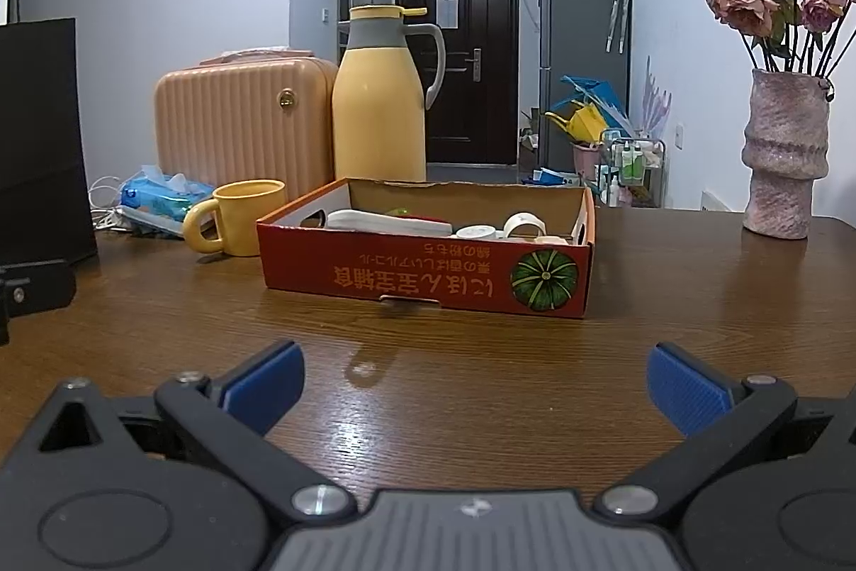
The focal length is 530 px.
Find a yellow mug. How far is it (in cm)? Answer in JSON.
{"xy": [237, 203], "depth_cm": 58.4}
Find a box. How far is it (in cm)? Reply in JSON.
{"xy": [517, 277], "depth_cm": 45.8}
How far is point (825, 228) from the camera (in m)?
0.73
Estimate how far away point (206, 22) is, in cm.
274.4
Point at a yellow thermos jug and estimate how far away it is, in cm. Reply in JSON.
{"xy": [379, 104], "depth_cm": 71.5}
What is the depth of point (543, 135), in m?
3.29
